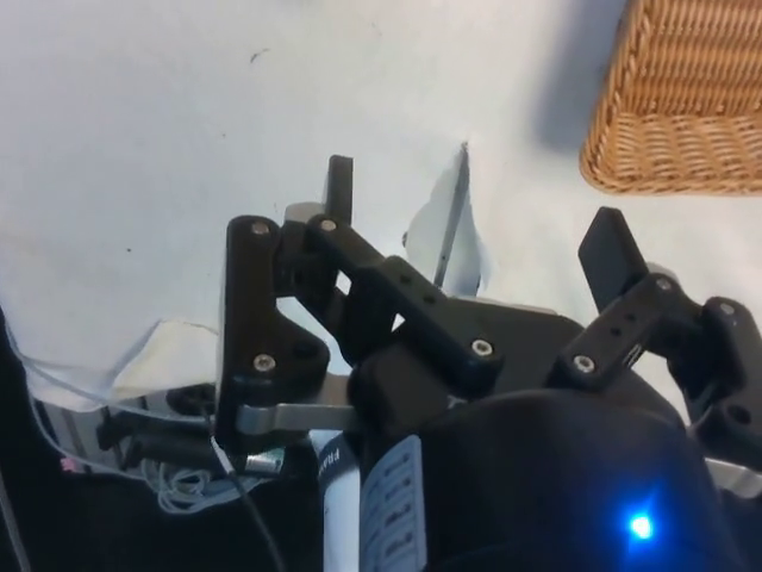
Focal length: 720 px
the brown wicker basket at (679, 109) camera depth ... 20 in.
